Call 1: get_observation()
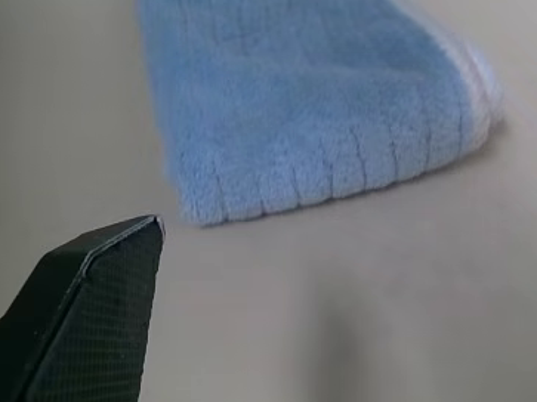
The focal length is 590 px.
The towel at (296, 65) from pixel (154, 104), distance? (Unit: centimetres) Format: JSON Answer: {"answer_cm": 5.5}
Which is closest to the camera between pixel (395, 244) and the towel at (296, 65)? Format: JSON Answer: {"answer": "pixel (395, 244)"}
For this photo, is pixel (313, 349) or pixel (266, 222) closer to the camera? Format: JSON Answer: {"answer": "pixel (313, 349)"}
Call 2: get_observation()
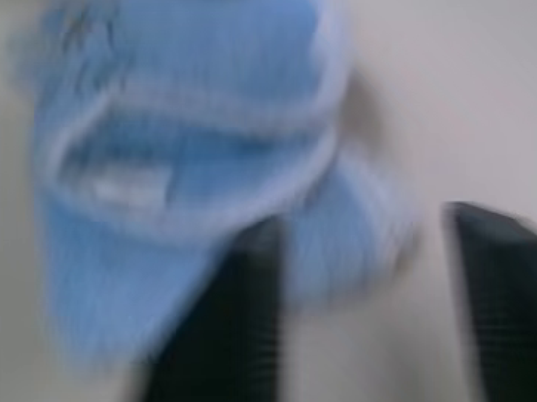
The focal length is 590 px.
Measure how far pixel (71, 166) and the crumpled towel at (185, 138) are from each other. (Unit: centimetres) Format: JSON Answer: {"answer_cm": 4.0}
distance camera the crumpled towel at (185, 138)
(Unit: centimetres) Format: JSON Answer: {"answer_cm": 21.3}
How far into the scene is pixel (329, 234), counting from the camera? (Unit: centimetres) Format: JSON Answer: {"answer_cm": 20.1}
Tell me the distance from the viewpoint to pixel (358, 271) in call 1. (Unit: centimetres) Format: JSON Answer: {"answer_cm": 17.9}
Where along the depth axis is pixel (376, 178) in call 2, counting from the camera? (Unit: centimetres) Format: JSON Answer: {"answer_cm": 22.4}
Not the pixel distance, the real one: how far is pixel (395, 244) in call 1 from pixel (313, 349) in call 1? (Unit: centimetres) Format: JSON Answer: {"answer_cm": 4.6}
